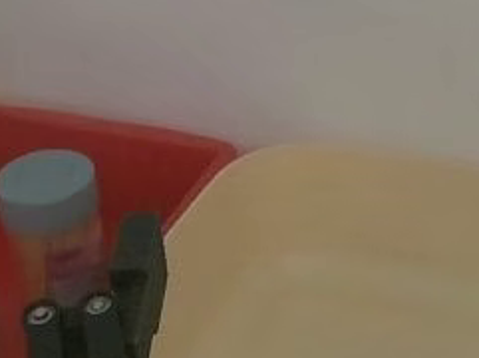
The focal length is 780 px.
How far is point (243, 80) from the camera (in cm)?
45.9
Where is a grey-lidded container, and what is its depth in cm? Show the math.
Location: (48, 193)
Opposite edges: (10, 235), (100, 220)
Span in pixels = √((100 − 10)² + (235 − 220)²) = 91 px
True span ≈ 4.4 cm
Distance from the camera = focal length × true span ÷ span in pixels = 780 × 4.4 ÷ 91 = 37.7 cm
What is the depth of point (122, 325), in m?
0.146
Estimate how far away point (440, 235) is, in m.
0.430
